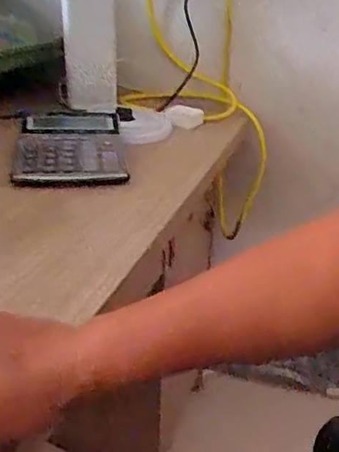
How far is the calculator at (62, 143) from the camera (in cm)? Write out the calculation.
Edges: (13, 149), (124, 146)
Real size ≈ 15.4 cm
Apparent size = √((124 - 13)² + (149 - 146)²) = 111 px
Focal length ≈ 500 px
Distance from the camera = focal length · real size / apparent size = 500 · 15.4 / 111 = 69.4 cm
